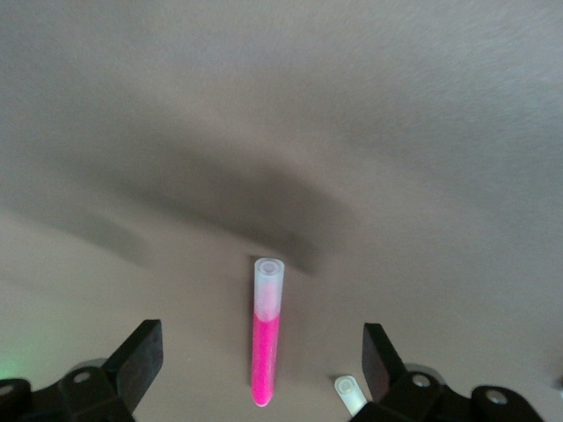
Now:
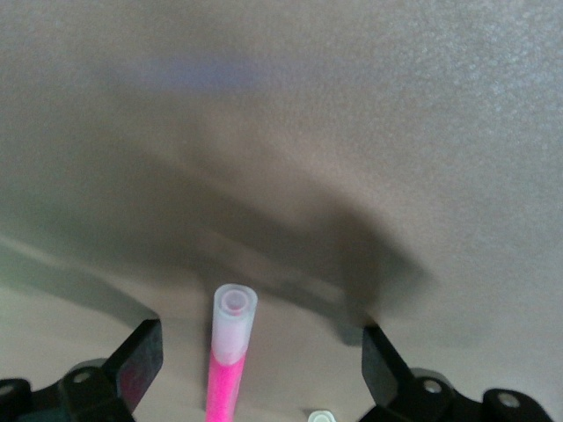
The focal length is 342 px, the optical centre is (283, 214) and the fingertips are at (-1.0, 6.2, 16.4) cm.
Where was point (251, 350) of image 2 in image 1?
[284, 308]
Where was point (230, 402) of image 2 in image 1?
[270, 361]
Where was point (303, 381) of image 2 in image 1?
[327, 343]
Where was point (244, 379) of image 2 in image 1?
[279, 342]
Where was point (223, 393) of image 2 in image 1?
[264, 350]
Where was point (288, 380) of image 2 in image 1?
[314, 343]
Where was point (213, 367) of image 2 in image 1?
[255, 324]
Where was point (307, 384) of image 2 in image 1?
[333, 348]
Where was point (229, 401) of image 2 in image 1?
[269, 360]
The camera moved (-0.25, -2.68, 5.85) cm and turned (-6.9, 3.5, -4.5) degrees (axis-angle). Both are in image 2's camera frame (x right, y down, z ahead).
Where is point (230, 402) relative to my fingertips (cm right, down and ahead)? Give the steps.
Match in image 1: (270, 361)
Lens distortion: small
Without the rotation = (270, 361) rotated by (6.9, -3.5, 4.5) degrees = (240, 313)
Disparity in y = 313 - 402 = -89 px
Pixels from centre = 313 - 214 = 99 px
Depth = (focal length × move down - pixels from centre × move ahead) / disparity = (342 × (-2.68) - 99 × 5.85) / (-89) = (-916.56 - 579.15) / (-89) = -1495.71 / (-89) = 16.8 cm
Right of the camera = (x - centre x) × depth / focal length = (230 - 283) × 16.8 / 342 = -2.6 cm
Down from the camera = (y - centre y) × depth / focal length = (402 - 214) × 16.8 / 342 = 9.2 cm
Offset = (right, down, depth) - fingertips = (-2.6, 9.2, 16.8) - (-1.0, 6.2, 16.4) = (-1.6, 3.0, 0.4) cm
Between the fingers? no
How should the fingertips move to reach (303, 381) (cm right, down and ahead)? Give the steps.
Match in image 1: (327, 343)
Lens distortion: small
Without the rotation = (327, 343) rotated by (6.9, -3.5, 4.5) degrees = (296, 299)
Disparity in y = 299 - 381 = -82 px
Pixels from centre = 299 - 214 = 85 px
Depth = (focal length × move down - pixels from centre × move ahead) / disparity = (342 × (-2.68) - 85 × 5.85) / (-82) = (-916.56 - 497.25) / (-82) = -1413.81 / (-82) = 17.2 cm
Right of the camera = (x - centre x) × depth / focal length = (303 - 283) × 17.2 / 342 = 1.0 cm
Down from the camera = (y - centre y) × depth / focal length = (381 - 214) × 17.2 / 342 = 8.4 cm
Offset = (right, down, depth) - fingertips = (1.0, 8.4, 17.2) - (-1.0, 6.2, 16.4) = (2.0, 2.2, 0.8) cm
Between the fingers? no
